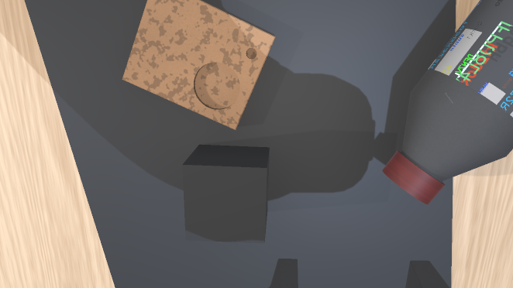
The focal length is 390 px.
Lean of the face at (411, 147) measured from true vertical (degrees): 22°
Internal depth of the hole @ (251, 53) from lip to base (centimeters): 0.3 centimeters
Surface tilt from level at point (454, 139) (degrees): 33°
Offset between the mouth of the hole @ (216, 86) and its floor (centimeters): 0.3 centimeters
